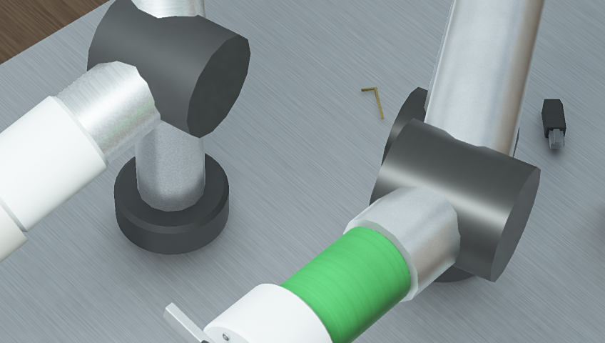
What's the z-distance of the hex key at (x=377, y=98) from the camera? Answer: 5.0 ft.
Which object, the point at (x=130, y=174) or the point at (x=495, y=79), has more distance to the camera? Answer: The point at (x=130, y=174).
So how far away from us is the point at (x=397, y=309) in this picture? Answer: 4.5 ft.
Please compute the straight-line distance between the hex key at (x=377, y=98) and the plug at (x=553, y=122). Answer: 0.5 ft.
Depth reading at the point at (x=29, y=301)? Answer: 4.5 ft.
